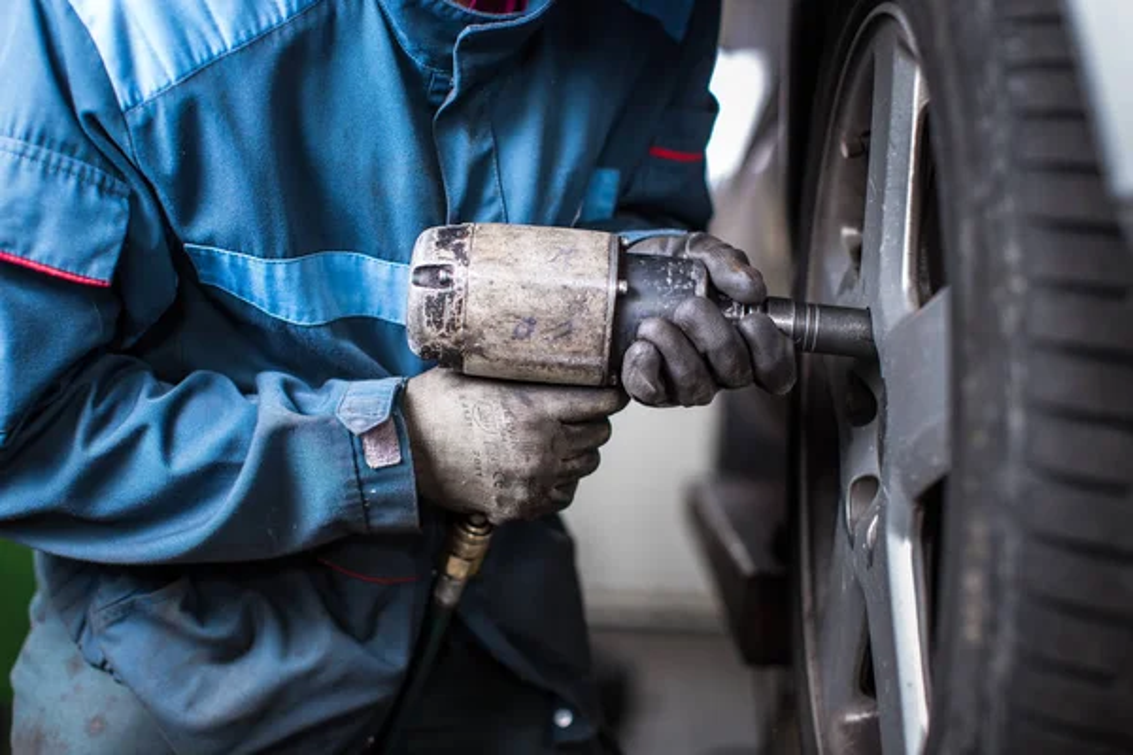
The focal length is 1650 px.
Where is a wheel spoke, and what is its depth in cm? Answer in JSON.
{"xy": [892, 178], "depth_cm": 87.0}
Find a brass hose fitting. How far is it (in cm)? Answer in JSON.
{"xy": [461, 557], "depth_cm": 101.3}
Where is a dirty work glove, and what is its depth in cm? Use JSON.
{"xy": [505, 442], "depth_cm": 93.0}
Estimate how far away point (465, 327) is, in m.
0.873
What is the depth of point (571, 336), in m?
0.873
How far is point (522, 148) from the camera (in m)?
0.980
